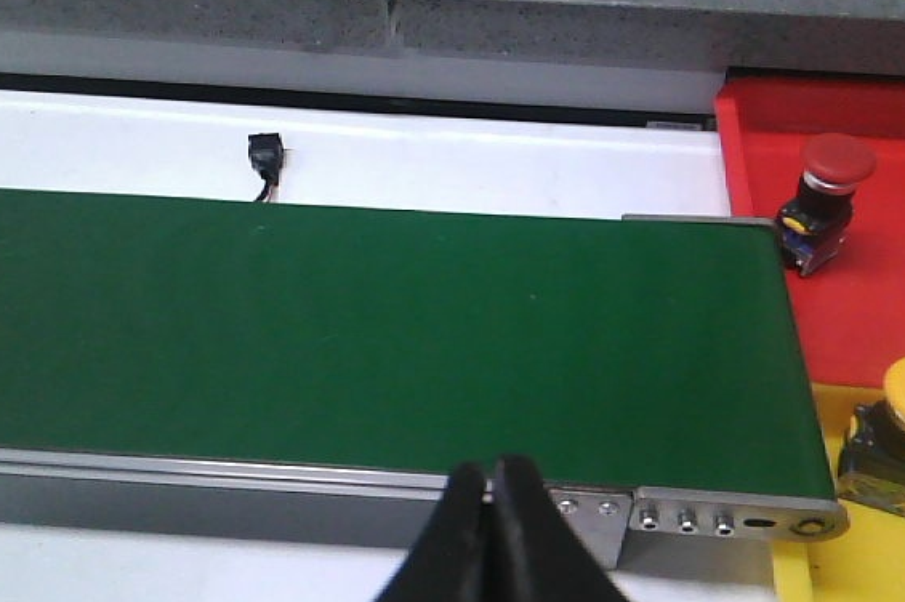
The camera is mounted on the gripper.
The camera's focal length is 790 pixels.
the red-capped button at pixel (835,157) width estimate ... 3.6 centimetres
